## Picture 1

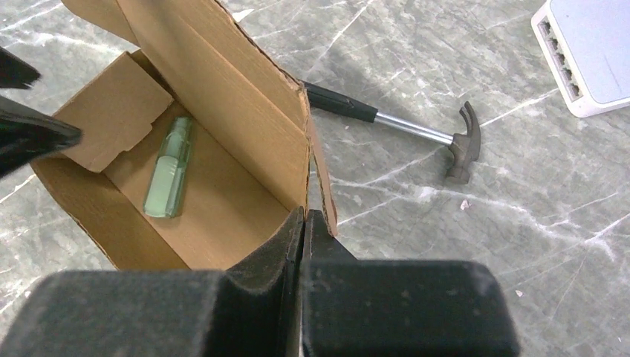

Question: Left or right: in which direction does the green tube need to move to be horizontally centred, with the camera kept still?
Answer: Right

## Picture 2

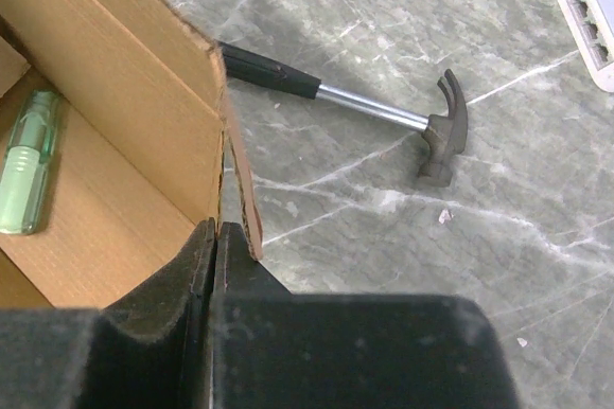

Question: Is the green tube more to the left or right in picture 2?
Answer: Left

